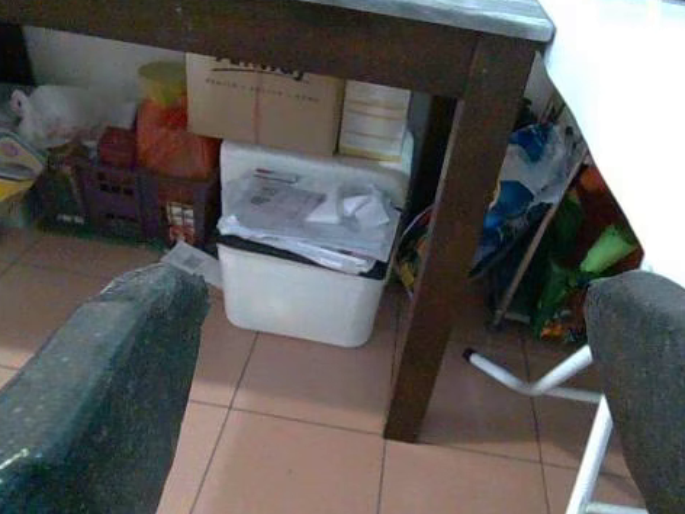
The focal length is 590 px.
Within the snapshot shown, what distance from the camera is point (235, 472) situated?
35.96 inches

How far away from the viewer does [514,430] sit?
101.6 cm

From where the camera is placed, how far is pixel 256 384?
104.9cm

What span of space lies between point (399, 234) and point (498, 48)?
61.2 centimetres

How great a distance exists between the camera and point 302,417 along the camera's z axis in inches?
39.40

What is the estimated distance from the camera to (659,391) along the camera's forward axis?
0.252 ft

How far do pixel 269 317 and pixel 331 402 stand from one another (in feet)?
0.680

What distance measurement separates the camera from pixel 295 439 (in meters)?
0.967

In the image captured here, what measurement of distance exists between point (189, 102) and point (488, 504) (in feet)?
2.944

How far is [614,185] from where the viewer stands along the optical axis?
0.363 meters

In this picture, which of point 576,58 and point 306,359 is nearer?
point 576,58

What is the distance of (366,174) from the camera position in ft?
3.714

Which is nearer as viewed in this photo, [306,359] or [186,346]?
[186,346]

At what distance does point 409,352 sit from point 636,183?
0.572m

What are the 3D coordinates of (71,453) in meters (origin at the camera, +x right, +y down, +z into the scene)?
(-0.027, 0.020, 0.059)

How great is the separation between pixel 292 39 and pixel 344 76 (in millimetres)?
65

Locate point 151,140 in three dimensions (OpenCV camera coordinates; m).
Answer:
(-0.391, -0.239, 1.230)

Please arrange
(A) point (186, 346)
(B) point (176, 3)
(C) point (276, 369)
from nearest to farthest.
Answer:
(A) point (186, 346), (B) point (176, 3), (C) point (276, 369)

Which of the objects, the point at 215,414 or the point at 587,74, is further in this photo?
the point at 215,414

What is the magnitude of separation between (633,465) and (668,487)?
11 mm

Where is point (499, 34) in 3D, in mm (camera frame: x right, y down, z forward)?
(152, -213, 562)

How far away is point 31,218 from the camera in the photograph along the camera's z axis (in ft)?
4.417

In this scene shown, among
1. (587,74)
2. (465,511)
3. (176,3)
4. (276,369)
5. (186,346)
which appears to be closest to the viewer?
(186,346)
